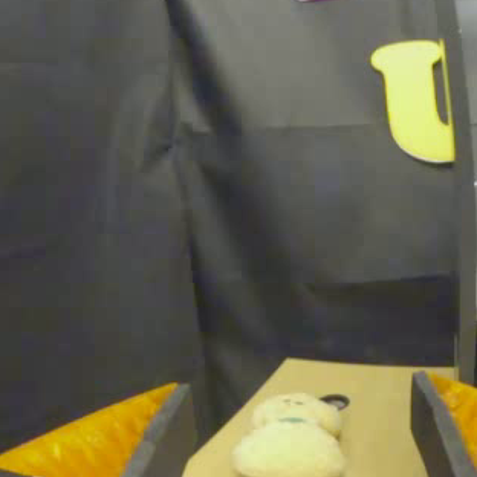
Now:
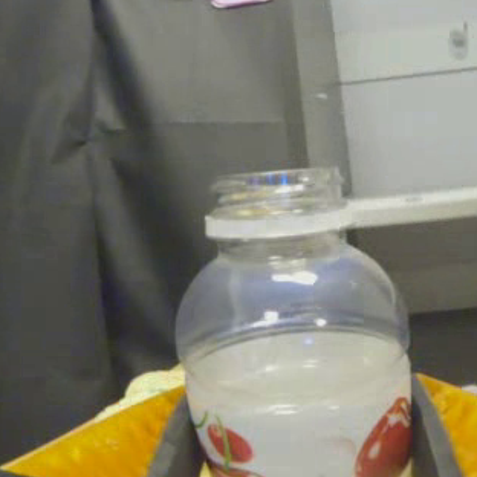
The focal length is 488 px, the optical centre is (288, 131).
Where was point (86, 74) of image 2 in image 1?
[166, 73]
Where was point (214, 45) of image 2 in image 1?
[300, 40]
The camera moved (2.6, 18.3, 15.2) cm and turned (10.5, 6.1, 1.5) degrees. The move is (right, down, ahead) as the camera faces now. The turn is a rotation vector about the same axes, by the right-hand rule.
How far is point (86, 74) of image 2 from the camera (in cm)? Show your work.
Match in image 1: (166, 73)
Lens distortion: too large to triangulate
Estimated depth: about 107.7 cm
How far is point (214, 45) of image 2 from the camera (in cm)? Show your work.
Match in image 1: (300, 40)
Lens distortion: too large to triangulate
Estimated depth: about 107.7 cm
